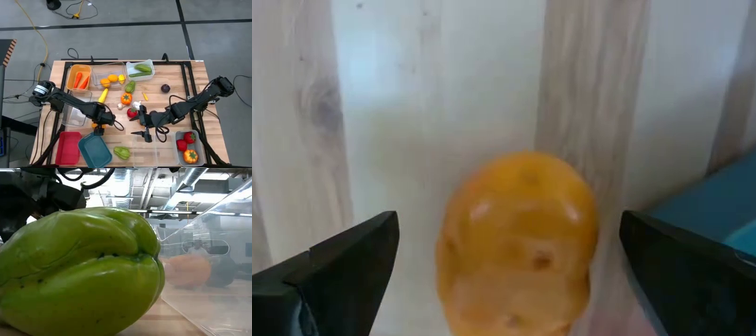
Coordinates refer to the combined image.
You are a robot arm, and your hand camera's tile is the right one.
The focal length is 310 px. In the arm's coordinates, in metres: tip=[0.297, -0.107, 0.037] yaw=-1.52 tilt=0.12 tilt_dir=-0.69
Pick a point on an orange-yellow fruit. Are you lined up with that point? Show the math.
Orange-yellow fruit: pixel (519, 240)
Where the gripper would land: (510, 227)
Error right in the picture ≈ 0.001 m
Error up in the picture ≈ 0.000 m
Picture right, in the arm's axes = (cos(yaw), sin(yaw)) = (cos(-1.52), sin(-1.52)) = (0.051, -0.999)
Picture up, in the arm's axes = (-sin(yaw), cos(yaw)) = (0.999, 0.051)
Move = error right * picture right + error up * picture up = 0.001 * (0.051, -0.999) + 0.000 * (0.999, 0.051) = (0.000, -0.001) m
New position = tip + move = (0.297, -0.107) + (0.000, -0.001) = (0.297, -0.108) m
Distance to move = sqrt(0.000^2 + (-0.001)^2) = 0.001 m
Lined up (within 0.02 m)? 0.001 < 0.02, so yes
